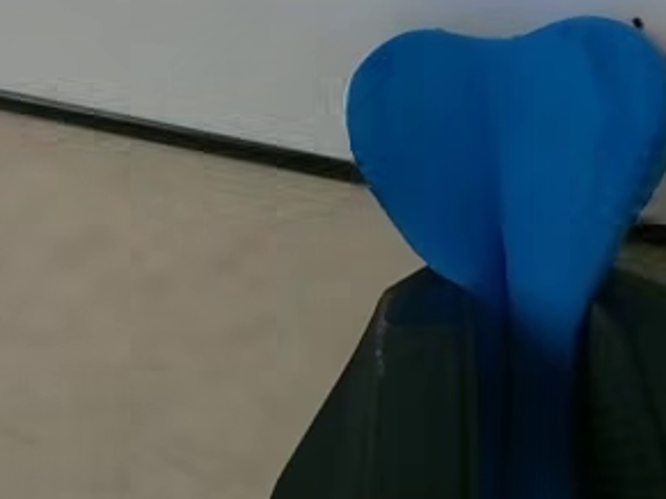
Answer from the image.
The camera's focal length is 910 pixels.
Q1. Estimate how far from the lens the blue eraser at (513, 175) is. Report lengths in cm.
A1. 9.0 cm, roughly.

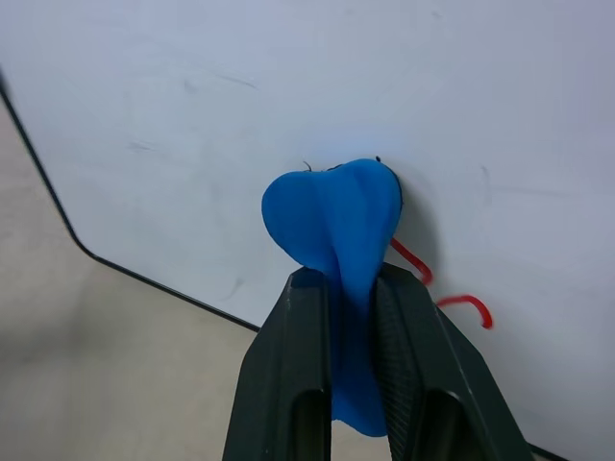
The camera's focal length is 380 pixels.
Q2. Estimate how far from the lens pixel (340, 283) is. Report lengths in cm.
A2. 9.1 cm, roughly.

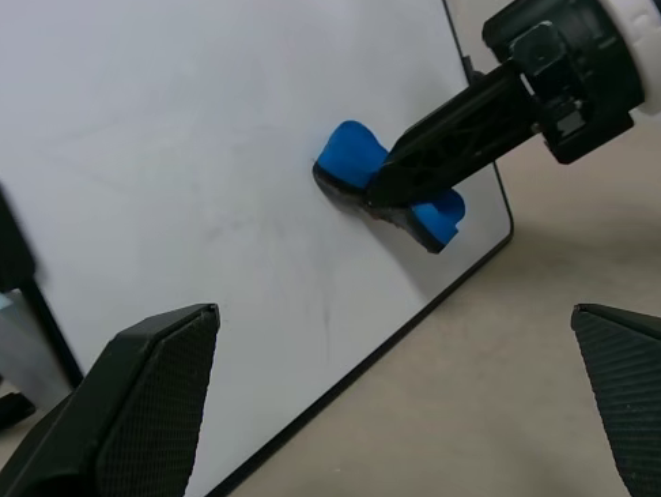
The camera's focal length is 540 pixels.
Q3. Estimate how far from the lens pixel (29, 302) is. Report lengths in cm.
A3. 13.9 cm, roughly.

